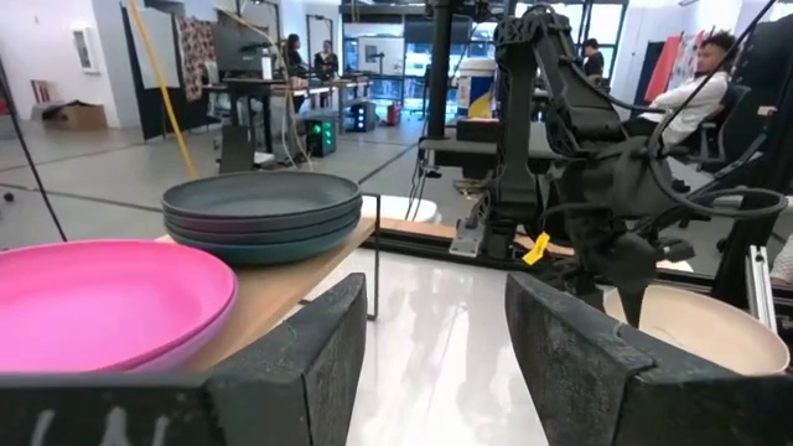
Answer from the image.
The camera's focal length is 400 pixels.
- which way in the cam pic up or down so the jaws face the salmon pink plate at pixel (108, 301)
= down
- Compute the depth of the salmon pink plate at pixel (108, 301) in camera coordinates. (in mm) Number only.
= 305
- The gripper must shift which way to line up with the dark plate at pixel (270, 223), left or right?
= left
- For alignment with the salmon pink plate at pixel (108, 301), is a left correction of the hand required? Write 1 for yes and 0 for no.
= 1
